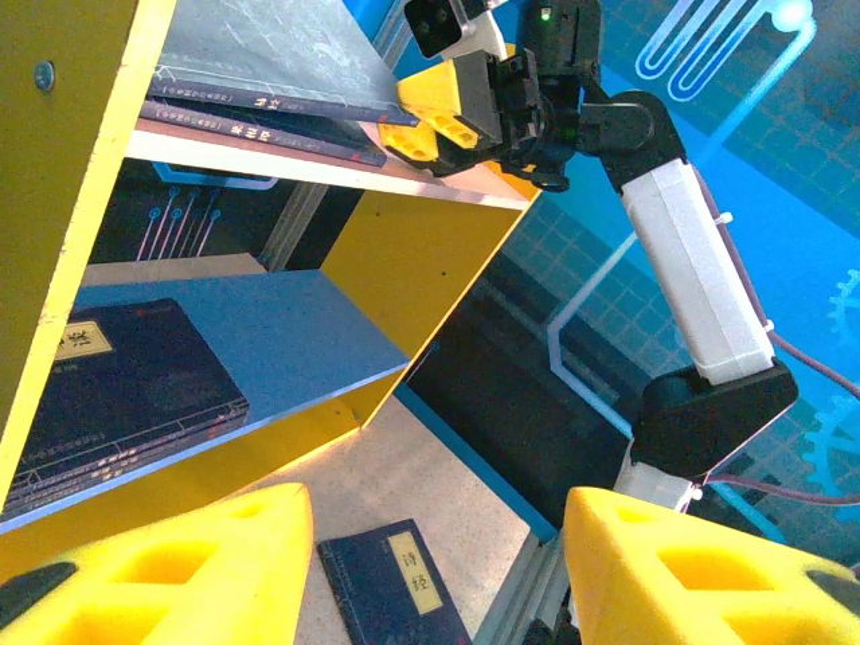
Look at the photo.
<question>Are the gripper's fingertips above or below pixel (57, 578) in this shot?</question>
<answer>The gripper's fingertips appear above pixel (57, 578) in the shot.</answer>
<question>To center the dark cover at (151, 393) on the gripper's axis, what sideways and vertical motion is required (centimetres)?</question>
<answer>Move 22.0 centimeters to the left and 15.7 centimeters down.</answer>
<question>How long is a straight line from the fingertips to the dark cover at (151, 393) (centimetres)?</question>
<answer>It's 37.4 centimeters.</answer>
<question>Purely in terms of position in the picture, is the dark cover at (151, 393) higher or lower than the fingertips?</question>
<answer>The dark cover at (151, 393) is higher in the picture.</answer>
